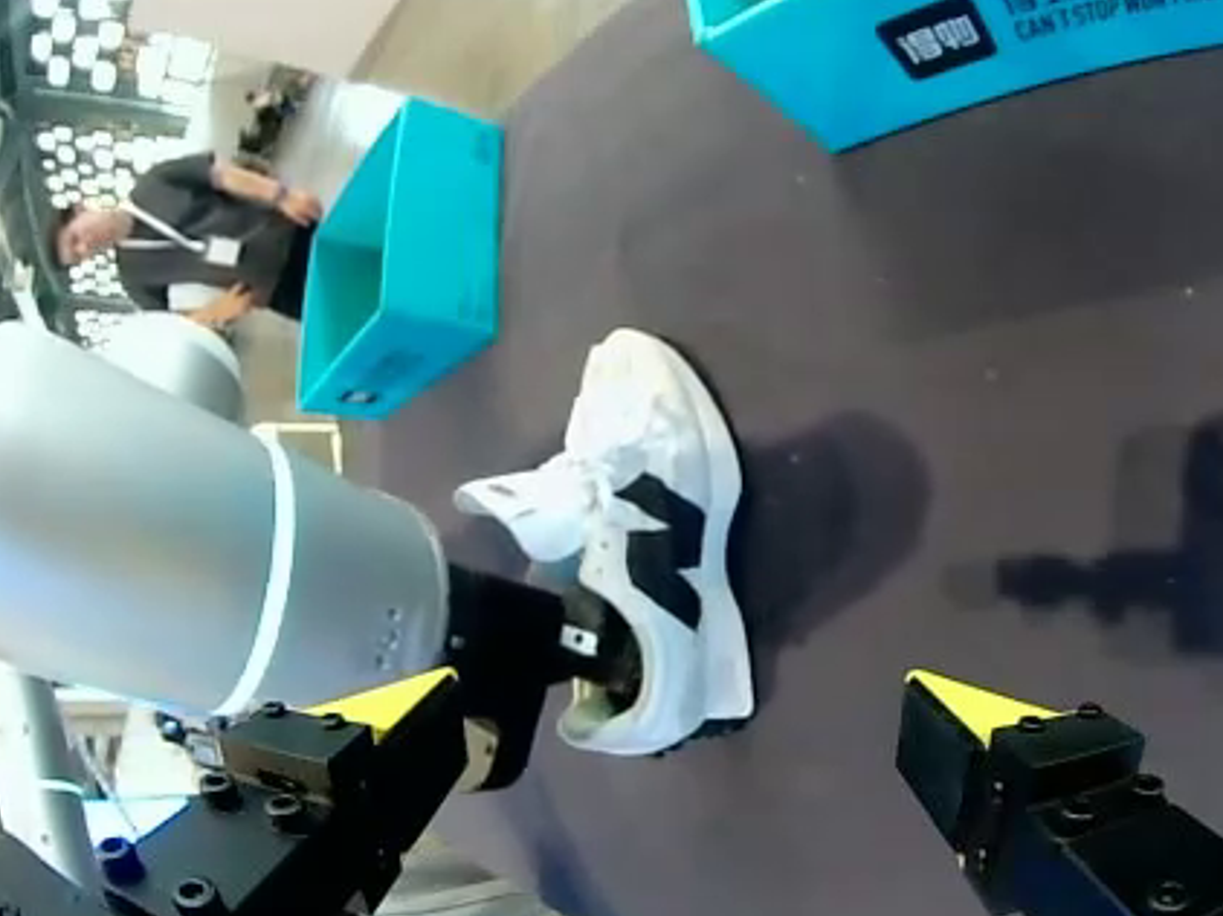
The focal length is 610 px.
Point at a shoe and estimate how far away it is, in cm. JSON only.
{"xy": [639, 494], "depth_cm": 37.2}
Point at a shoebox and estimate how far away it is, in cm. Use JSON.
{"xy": [401, 262], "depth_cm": 54.6}
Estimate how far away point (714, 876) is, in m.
0.402
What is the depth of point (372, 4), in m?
4.142
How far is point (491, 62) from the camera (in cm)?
251.1
